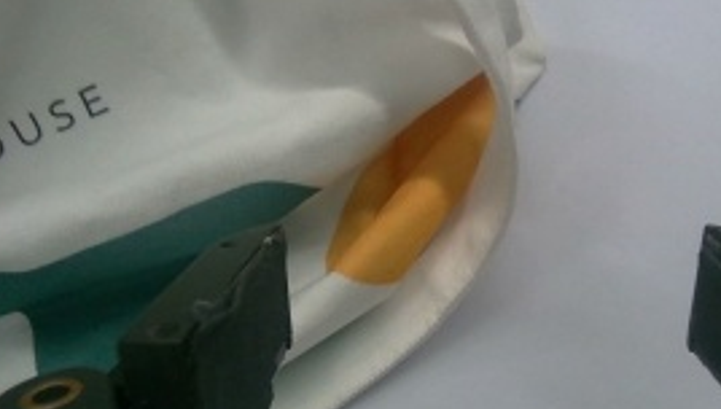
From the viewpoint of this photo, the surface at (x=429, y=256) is 7 in away.
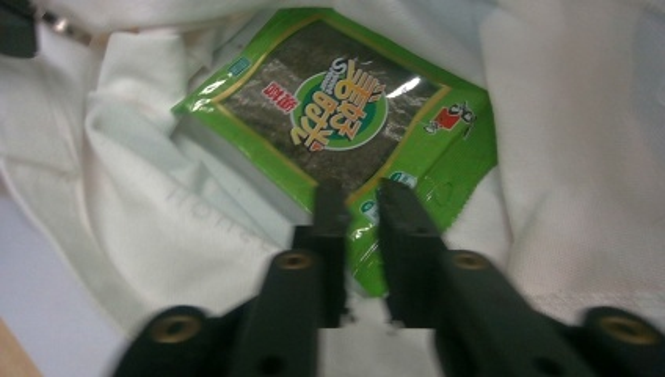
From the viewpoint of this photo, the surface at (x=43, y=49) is 7 in away.
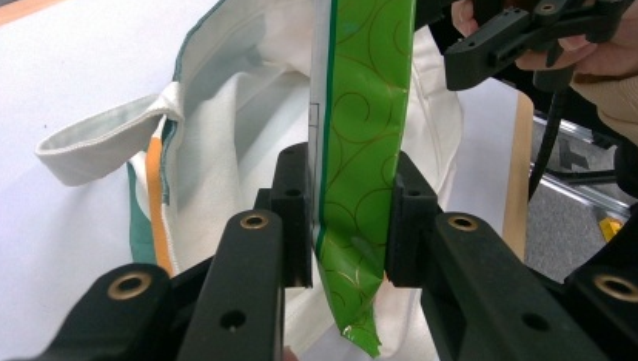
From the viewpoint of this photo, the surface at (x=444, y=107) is 11 in away.
